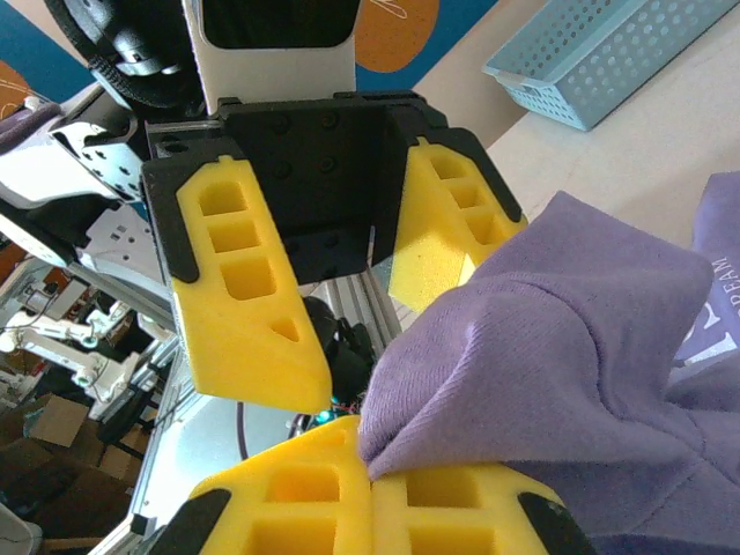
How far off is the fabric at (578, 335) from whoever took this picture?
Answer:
approx. 8.0 centimeters
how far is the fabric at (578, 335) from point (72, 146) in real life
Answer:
approx. 28.1 centimeters
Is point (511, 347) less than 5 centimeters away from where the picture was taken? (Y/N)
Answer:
N
